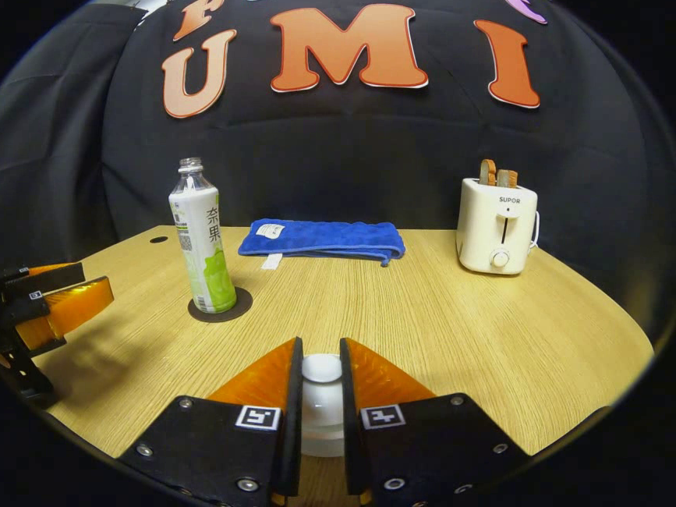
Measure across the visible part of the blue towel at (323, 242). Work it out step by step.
Real span ≈ 34.3 cm
Opposite edges: (243, 240), (403, 245)
Span in the image = √((403 - 243)² + (245 - 240)²) = 160 px
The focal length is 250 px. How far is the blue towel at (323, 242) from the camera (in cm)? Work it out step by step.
Depth = focal length × real span / span in the image = 250 × 34.3 / 160 = 53.6 cm
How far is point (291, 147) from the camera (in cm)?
60.2
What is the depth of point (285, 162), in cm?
62.2
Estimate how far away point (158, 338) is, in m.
0.222
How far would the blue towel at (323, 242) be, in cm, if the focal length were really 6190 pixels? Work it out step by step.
Depth = focal length × real span / span in the image = 6190 × 34.3 / 160 = 1327.0 cm
